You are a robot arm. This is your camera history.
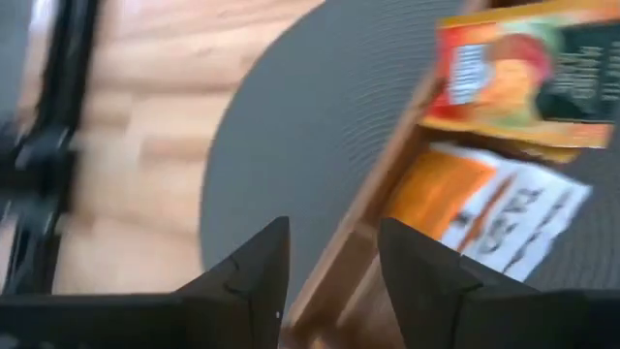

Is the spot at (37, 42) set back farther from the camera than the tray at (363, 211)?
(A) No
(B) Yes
B
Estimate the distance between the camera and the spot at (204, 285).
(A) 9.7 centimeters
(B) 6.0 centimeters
B
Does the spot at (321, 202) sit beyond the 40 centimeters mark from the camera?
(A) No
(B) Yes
A
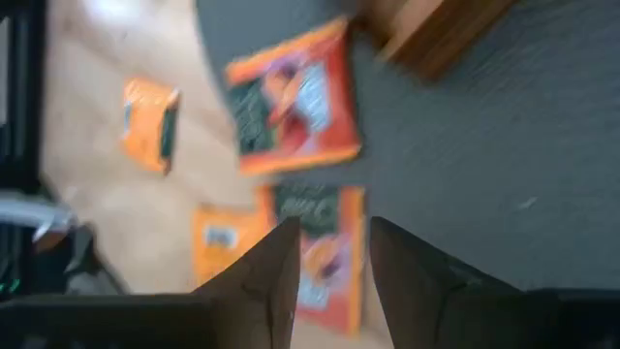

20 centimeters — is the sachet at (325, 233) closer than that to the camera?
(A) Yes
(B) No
A
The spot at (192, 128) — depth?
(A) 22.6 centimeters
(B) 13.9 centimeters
A
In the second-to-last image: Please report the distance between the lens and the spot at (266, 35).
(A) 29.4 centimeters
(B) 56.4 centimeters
A
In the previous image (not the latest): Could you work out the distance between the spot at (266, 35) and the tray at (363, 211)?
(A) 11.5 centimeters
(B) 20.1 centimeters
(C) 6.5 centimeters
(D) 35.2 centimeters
B
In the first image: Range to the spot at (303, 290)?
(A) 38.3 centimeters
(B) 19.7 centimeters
B
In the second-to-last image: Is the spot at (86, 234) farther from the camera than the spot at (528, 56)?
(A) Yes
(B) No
A
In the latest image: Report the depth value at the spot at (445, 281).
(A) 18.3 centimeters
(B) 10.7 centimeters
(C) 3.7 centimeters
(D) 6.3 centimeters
D
